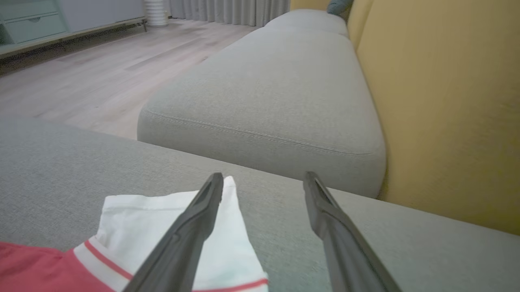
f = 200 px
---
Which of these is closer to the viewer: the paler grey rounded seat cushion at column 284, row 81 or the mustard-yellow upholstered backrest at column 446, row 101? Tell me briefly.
The mustard-yellow upholstered backrest, I think.
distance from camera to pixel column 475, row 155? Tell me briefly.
That's 257 millimetres.
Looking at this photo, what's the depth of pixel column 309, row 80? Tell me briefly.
About 533 millimetres from the camera.
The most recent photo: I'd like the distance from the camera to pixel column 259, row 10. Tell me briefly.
2929 millimetres.
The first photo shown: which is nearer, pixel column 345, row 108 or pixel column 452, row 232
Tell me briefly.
Pixel column 452, row 232.
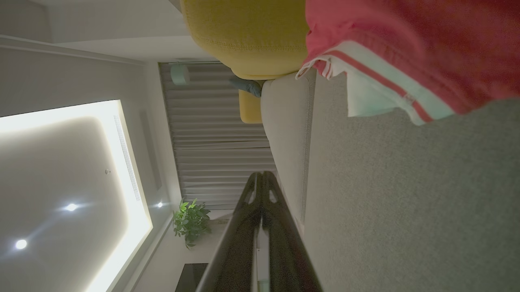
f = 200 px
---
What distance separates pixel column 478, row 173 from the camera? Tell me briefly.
Depth: 106 millimetres.
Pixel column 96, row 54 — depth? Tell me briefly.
Estimated at 2162 millimetres.
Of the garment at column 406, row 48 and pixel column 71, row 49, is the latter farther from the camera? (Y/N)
Y
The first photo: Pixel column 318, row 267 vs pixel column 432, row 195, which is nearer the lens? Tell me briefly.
Pixel column 318, row 267, it seems.
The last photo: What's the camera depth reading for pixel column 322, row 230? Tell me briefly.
337 millimetres from the camera.
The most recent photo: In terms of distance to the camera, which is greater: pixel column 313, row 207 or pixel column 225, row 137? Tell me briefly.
Probably pixel column 225, row 137.
